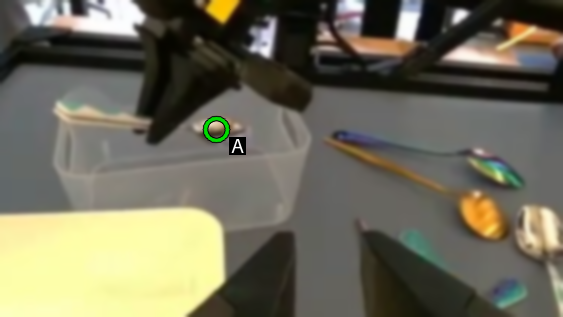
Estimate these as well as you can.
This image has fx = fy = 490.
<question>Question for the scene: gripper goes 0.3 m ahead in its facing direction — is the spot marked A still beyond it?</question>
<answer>yes</answer>
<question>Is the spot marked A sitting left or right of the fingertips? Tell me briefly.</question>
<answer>Hmm, left.</answer>
